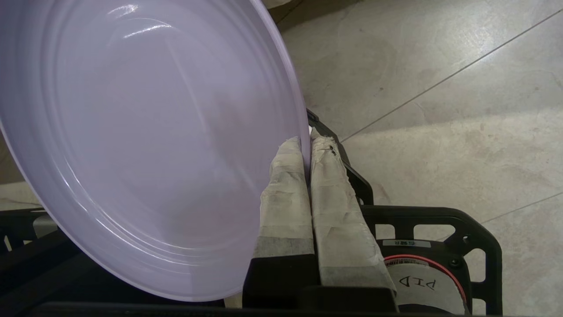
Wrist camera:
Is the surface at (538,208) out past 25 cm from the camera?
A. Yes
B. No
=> A
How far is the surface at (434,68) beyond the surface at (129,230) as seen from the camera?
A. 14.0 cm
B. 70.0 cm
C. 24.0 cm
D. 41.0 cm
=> D
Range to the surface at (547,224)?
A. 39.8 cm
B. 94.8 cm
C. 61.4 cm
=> C
